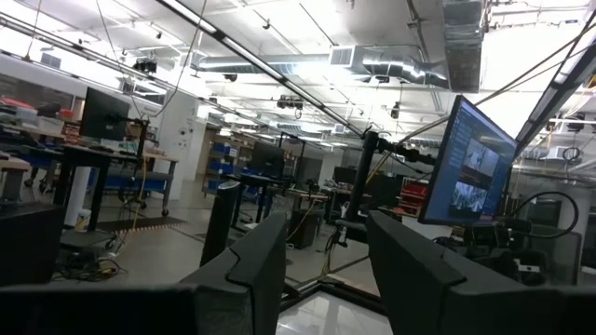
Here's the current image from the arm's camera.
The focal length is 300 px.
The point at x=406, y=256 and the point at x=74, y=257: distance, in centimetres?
My estimate is 331.3 cm.
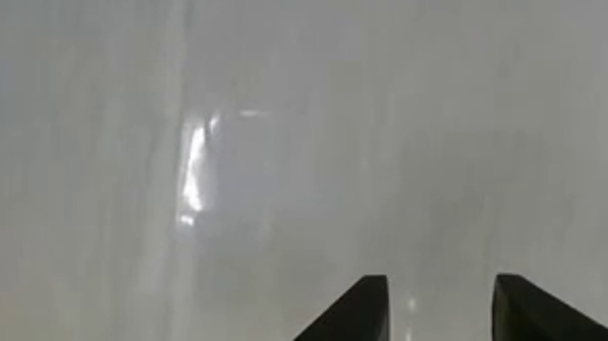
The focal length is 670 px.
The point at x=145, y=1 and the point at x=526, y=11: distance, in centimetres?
My estimate is 14.1 cm.
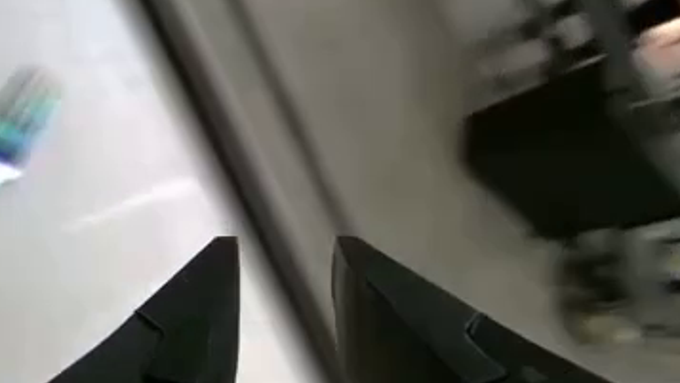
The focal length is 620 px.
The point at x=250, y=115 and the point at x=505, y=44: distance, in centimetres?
My estimate is 181.5 cm.
